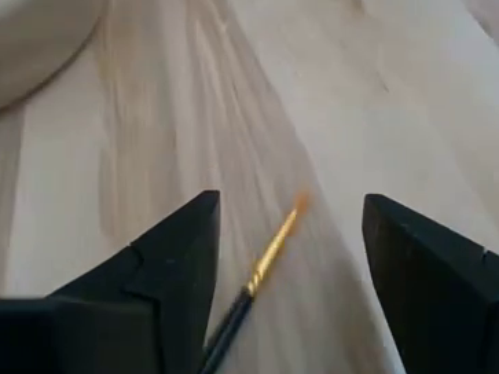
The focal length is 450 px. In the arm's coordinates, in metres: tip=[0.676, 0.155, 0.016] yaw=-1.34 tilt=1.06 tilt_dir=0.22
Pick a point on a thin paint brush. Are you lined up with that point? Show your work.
Thin paint brush: pixel (265, 255)
Spot straight below the gripper: (290, 241)
Gap right in the image ≈ -0.007 m
Gap up in the image ≈ -0.004 m
Image right, in the arm's axes = (cos(yaw), sin(yaw)) = (cos(-1.34), sin(-1.34)) = (0.229, -0.973)
Image up, in the arm's axes = (-sin(yaw), cos(yaw)) = (0.973, 0.229)
Move = gap right * image right + gap up * image up = -0.007 * (0.229, -0.973) + (-0.004) * (0.973, 0.229) = (-0.005, 0.006) m
Goal = tip + move = (0.676, 0.155) + (-0.005, 0.006) = (0.671, 0.161) m
Length of the move = sqrt((-0.005)^2 + 0.006^2) = 0.008 m
Lined up (within 0.02 m)? 0.008 < 0.02, so yes
